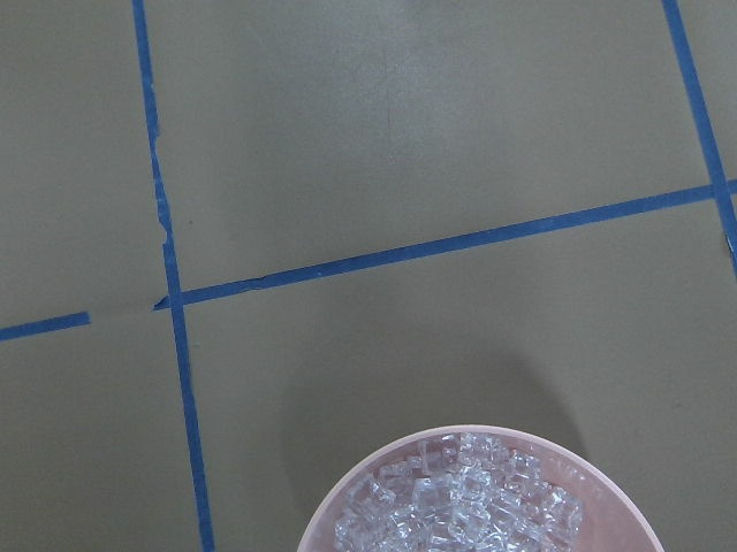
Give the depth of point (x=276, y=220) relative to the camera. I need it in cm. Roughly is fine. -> About 41 cm.
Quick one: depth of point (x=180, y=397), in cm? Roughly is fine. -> The depth is 41 cm.
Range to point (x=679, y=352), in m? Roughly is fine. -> Somewhere near 0.37 m.
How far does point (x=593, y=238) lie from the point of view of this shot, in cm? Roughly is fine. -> Around 38 cm.
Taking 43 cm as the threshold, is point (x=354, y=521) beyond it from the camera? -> No.
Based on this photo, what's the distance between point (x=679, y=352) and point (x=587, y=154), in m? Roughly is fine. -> Looks like 0.15 m.
